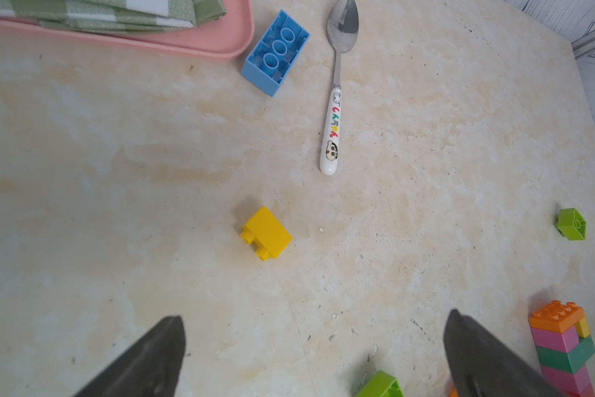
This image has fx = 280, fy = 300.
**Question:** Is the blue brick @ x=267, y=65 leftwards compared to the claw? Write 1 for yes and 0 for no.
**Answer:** 1

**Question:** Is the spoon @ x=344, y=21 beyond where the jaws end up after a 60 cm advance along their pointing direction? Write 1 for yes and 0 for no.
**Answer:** 0

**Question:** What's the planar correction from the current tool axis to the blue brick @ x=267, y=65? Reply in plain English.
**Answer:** Move the gripper 3.2 cm to the left and 5.6 cm up.

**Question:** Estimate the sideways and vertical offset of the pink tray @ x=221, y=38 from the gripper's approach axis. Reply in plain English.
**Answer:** The in-plane displacement from the gripper axis to the pink tray @ x=221, y=38 amounts to 7.3 cm to the left and 7.4 cm up.

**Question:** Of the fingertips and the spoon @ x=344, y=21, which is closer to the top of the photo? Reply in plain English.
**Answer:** The spoon @ x=344, y=21 is nearer the top of the photo than the fingertips.

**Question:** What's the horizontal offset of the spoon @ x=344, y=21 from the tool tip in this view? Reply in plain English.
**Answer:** I'd say 3.8 cm to the right.

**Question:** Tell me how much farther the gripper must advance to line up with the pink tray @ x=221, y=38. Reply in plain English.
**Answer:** Around 18.8 cm forward.

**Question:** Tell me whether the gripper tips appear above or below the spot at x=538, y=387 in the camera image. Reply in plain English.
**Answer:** In the camera image, the gripper tips are above the spot at x=538, y=387.

